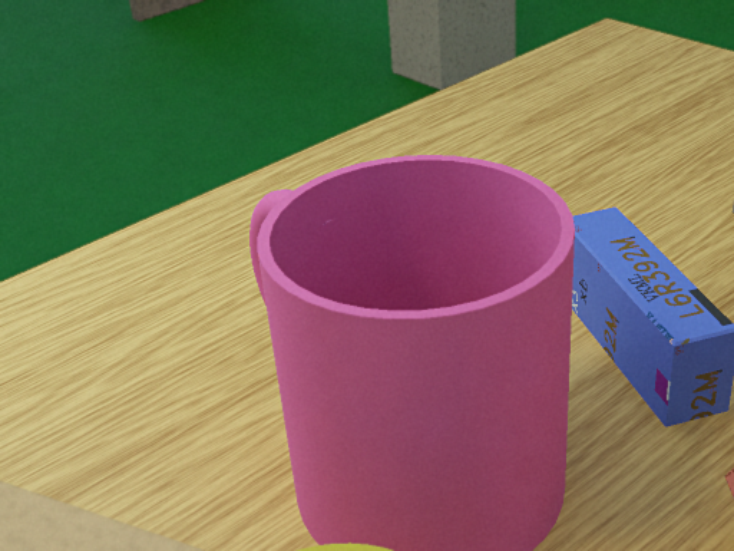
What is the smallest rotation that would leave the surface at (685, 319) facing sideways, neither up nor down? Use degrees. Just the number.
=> 90
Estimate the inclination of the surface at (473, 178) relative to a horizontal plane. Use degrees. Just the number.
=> 90
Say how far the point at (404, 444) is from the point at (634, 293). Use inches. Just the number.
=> 4
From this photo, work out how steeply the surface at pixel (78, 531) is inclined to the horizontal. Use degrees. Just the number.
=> 0
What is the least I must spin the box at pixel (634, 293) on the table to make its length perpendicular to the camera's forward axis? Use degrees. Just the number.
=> 75
